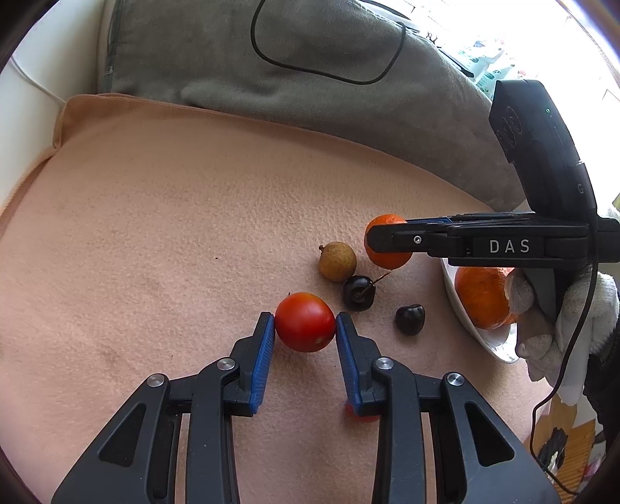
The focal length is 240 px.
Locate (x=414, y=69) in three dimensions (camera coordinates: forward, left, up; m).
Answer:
(0.194, -0.128, 0.221)

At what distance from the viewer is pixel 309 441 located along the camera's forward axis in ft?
0.325

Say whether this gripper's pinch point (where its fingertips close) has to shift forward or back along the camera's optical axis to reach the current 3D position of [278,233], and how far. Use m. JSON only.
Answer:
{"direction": "forward", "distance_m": 0.046}

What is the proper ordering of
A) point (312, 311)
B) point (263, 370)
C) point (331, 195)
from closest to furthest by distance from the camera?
point (263, 370) → point (312, 311) → point (331, 195)

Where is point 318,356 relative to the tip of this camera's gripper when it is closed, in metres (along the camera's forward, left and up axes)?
(0.001, -0.008, -0.024)

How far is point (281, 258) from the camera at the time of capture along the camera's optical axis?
0.163 meters

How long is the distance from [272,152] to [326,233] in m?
0.108

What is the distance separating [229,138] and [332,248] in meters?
0.166

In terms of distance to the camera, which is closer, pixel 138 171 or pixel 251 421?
pixel 251 421

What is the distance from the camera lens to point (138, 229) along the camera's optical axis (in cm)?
13.2

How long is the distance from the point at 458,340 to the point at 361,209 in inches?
6.26

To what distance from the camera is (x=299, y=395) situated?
0.114 meters

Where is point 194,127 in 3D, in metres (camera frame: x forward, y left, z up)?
(0.209, 0.120, 0.139)

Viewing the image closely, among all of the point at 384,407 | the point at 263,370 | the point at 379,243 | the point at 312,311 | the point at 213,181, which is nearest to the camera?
the point at 384,407

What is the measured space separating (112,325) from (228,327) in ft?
0.228

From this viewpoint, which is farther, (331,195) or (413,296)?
(331,195)

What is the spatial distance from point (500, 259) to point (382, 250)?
0.273 ft

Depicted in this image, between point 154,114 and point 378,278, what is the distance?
290 mm

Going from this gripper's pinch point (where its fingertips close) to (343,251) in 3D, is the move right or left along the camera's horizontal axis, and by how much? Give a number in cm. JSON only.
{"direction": "right", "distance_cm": 2.5}

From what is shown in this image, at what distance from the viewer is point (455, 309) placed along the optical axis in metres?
0.179

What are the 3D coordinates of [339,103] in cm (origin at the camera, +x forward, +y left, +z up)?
(22.4, -3.7, 17.1)

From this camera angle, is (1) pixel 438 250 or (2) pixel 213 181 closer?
(1) pixel 438 250

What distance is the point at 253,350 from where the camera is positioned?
87mm

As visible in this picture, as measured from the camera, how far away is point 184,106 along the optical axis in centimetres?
20.7

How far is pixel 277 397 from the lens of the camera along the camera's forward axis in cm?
11.0

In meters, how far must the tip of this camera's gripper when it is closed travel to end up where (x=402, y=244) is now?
0.075

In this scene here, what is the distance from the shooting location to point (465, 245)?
91 millimetres
